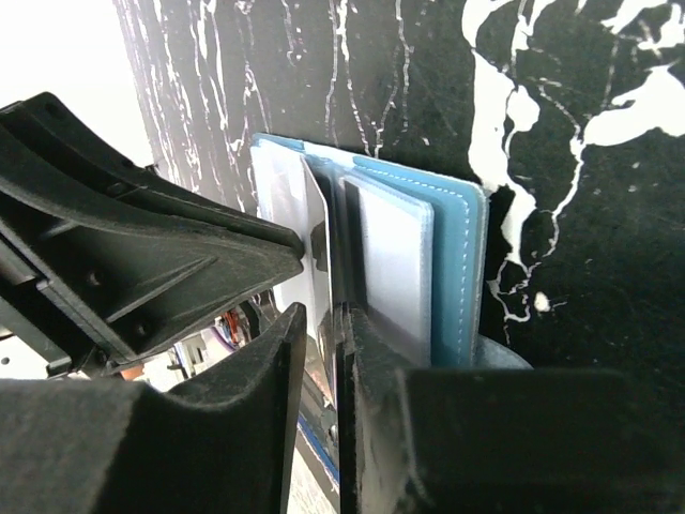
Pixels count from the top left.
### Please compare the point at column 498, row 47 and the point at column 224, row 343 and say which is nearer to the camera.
the point at column 498, row 47

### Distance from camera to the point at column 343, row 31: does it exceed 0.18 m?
nope

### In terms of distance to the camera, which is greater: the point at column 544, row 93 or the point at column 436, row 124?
the point at column 436, row 124

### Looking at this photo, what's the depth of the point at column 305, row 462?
0.355 m

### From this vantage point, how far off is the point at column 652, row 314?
0.077 m

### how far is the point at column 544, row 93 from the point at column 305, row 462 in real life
0.348 m

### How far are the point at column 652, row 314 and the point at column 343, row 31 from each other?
0.113 m

